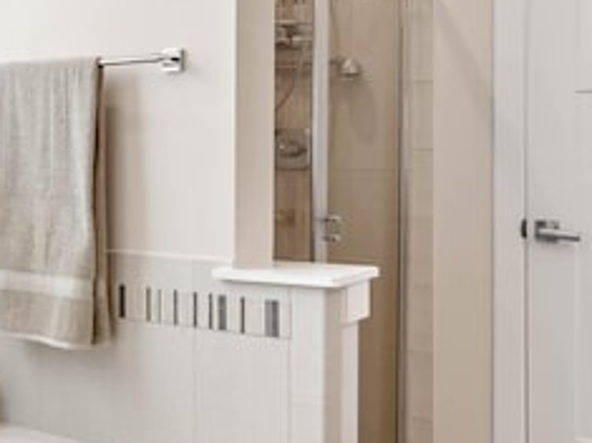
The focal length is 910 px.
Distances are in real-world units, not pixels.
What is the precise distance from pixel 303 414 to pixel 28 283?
685 mm

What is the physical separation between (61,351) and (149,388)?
0.26m

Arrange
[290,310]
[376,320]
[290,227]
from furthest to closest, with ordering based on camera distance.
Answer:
[376,320]
[290,227]
[290,310]

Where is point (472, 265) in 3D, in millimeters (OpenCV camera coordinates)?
(557, 137, 3059)

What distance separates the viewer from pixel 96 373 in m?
2.06

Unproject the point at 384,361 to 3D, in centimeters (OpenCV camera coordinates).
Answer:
(27, 45, 305)

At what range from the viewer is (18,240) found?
203 centimetres

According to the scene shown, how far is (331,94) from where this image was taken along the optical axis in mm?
2738

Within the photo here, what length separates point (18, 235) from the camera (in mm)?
2028

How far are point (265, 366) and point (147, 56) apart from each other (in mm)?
701

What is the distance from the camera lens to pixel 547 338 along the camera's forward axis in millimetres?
2958

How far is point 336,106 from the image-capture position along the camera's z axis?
2.76m

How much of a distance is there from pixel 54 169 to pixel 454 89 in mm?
1525

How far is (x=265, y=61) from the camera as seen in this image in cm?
195

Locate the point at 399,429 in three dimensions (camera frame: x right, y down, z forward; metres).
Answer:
(0.33, 0.69, 3.15)

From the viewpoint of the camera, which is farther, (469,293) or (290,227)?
(469,293)

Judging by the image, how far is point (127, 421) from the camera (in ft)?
6.65

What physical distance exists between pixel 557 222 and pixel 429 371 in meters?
0.64

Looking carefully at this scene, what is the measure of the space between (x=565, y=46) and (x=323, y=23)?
2.50 feet

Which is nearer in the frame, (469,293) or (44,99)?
(44,99)

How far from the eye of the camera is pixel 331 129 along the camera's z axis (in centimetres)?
274

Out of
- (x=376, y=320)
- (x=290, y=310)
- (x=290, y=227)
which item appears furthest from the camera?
(x=376, y=320)

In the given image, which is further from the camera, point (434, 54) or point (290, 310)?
point (434, 54)
